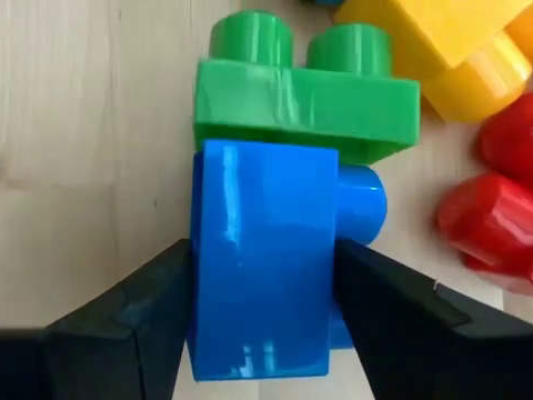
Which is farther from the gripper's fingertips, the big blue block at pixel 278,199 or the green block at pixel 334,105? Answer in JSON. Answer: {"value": "green block"}
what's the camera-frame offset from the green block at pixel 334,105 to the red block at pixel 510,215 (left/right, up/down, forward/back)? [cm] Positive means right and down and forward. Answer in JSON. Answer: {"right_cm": 5.6, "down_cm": 3.0, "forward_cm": 1.1}
